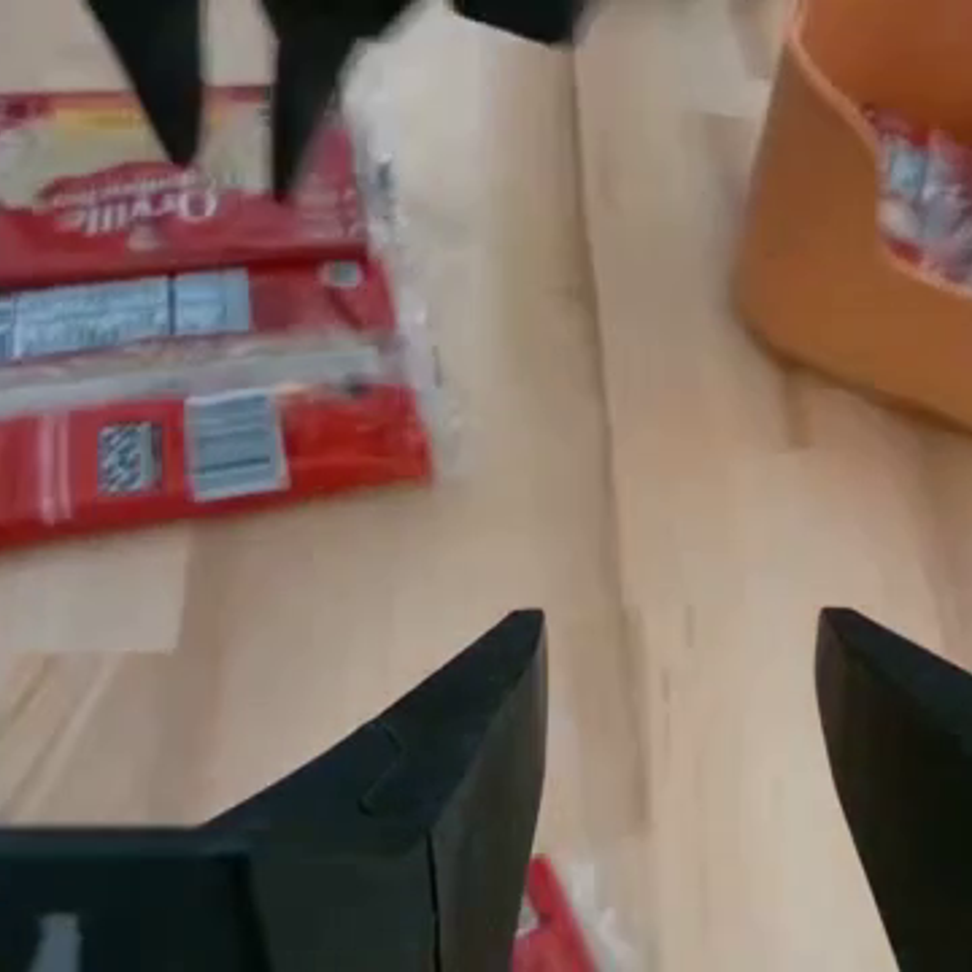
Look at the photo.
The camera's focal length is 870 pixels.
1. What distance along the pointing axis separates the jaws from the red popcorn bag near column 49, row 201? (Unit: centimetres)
23.9 centimetres ahead.
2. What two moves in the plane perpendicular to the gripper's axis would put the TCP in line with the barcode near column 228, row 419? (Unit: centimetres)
You'd move 13.4 centimetres left and 2.1 centimetres down.
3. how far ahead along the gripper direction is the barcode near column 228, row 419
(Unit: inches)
Approx. 6.9 inches.
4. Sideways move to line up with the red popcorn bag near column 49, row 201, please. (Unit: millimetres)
That's 217 millimetres left.
